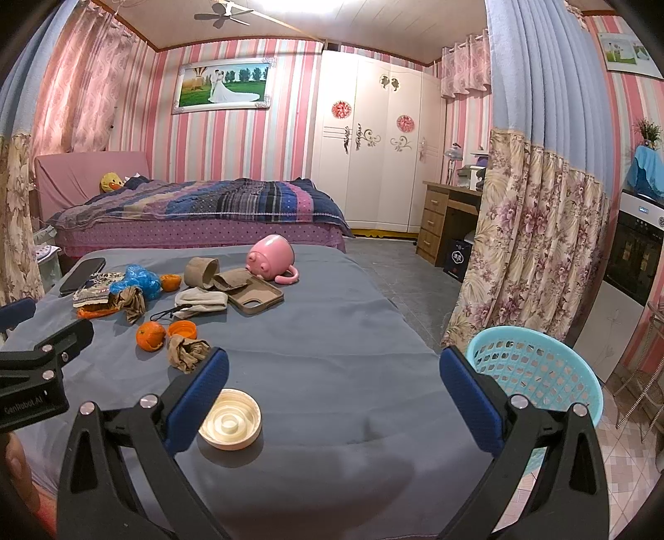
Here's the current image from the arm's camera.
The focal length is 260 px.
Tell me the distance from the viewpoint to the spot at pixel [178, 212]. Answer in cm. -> 119.1 centimetres
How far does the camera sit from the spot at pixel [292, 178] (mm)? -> 3105 millimetres
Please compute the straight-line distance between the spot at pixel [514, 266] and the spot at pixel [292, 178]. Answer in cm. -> 285.5 centimetres
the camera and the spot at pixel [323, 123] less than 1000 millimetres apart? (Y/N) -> N
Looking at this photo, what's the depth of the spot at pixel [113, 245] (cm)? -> 112.1 centimetres
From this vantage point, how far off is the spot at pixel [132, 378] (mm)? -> 204 millimetres
